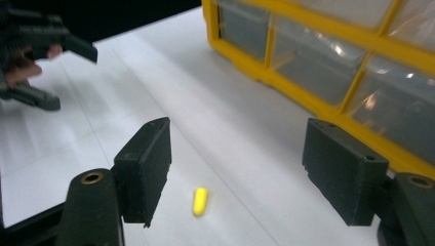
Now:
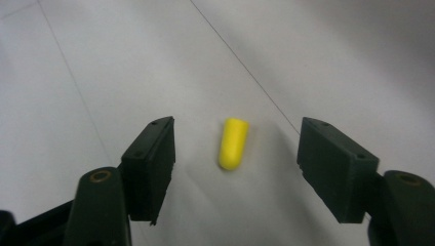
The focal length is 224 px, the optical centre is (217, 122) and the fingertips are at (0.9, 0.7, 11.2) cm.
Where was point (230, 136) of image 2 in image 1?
[199, 197]
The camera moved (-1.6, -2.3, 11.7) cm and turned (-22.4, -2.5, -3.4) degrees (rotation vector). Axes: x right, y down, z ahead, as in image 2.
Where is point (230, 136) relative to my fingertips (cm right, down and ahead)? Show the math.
In image 1: (199, 197)
Lens distortion: small
Corrected for the turn = (199, 197) rotated by (22.4, 2.5, 3.4) degrees = (208, 106)
Parallax in y = 106 - 136 = -30 px
Pixels from centre = 106 - 122 = -16 px
Depth = (focal length * move down - pixels from centre * move ahead) / parallax = (224 * (-2.3) - (-16) * 11.7) / (-30) = (-515.2 - (-187.2)) / (-30) = -328 / (-30) = 10.9 cm
Right of the camera = (x - centre x) * depth / focal length = (230 - 217) * 10.9 / 224 = 0.6 cm
Down from the camera = (y - centre y) * depth / focal length = (136 - 122) * 10.9 / 224 = 0.7 cm
Offset = (right, down, depth) - fingertips = (0.6, 0.7, 10.9) - (0.9, 0.7, 11.2) = (-0.3, 0.0, -0.3) cm
Between the fingers? yes
